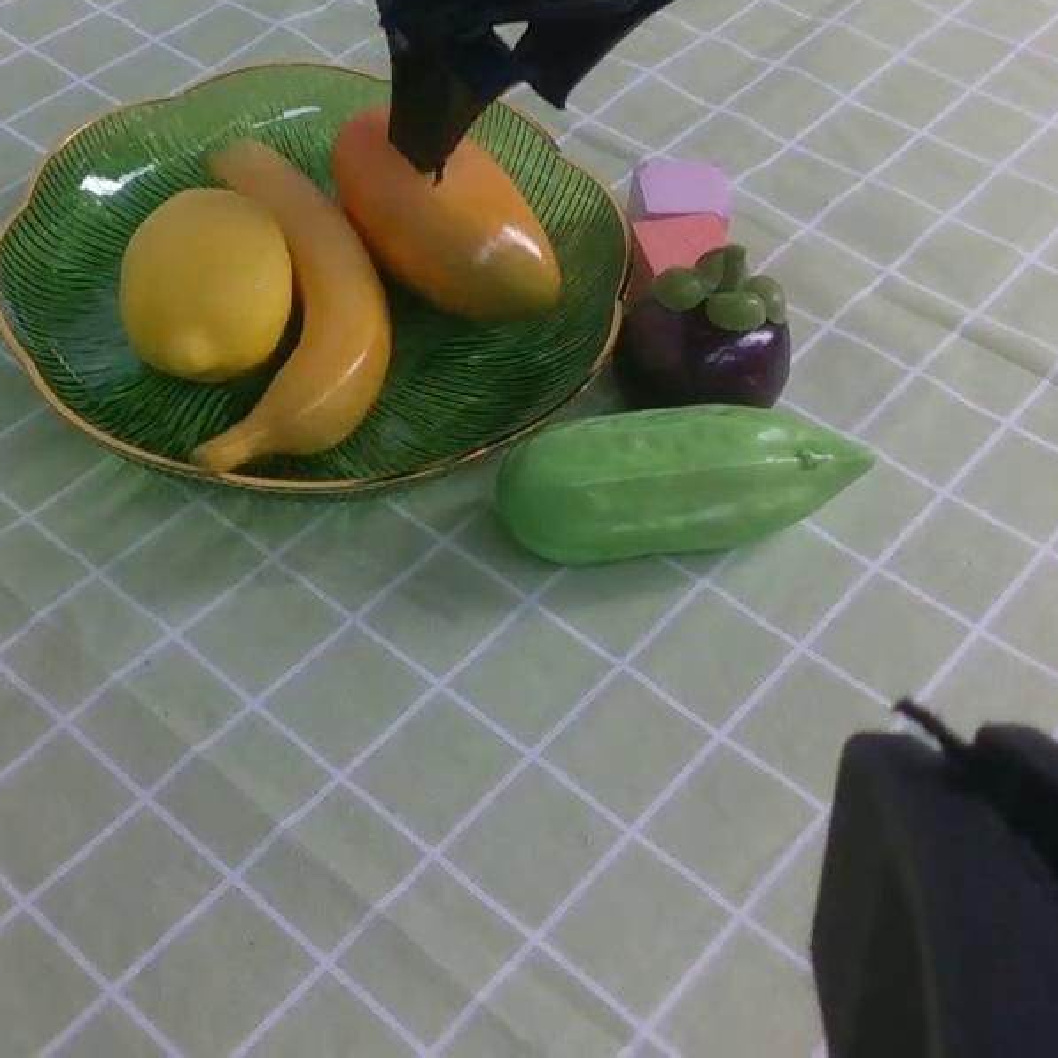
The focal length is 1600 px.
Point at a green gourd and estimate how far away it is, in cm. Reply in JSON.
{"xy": [677, 479], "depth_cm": 54.1}
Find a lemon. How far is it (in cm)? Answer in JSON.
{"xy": [206, 293], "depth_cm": 57.2}
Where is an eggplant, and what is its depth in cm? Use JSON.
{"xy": [702, 355], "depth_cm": 58.2}
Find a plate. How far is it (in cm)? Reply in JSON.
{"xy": [490, 378], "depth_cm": 61.6}
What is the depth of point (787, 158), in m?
0.74
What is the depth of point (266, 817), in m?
0.50
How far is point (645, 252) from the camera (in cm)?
63.5
